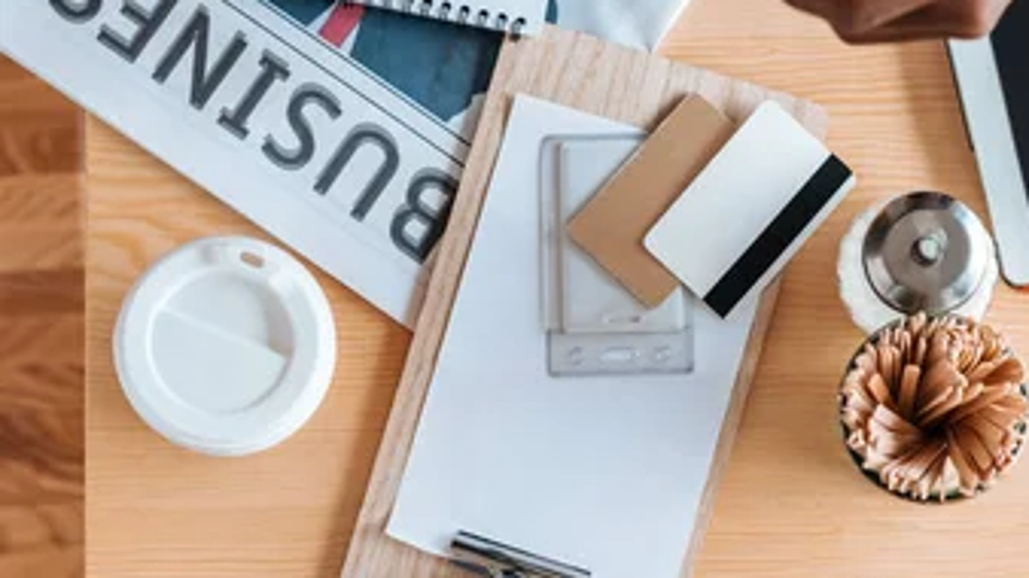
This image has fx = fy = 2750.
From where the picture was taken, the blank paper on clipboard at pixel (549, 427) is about 1.2 metres away.
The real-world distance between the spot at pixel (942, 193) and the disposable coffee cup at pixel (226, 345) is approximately 0.3 metres.
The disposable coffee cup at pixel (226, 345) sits 1.2 metres from the camera.
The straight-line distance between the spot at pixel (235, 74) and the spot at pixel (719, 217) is 0.2 metres.
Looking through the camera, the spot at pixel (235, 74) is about 1.2 metres away.
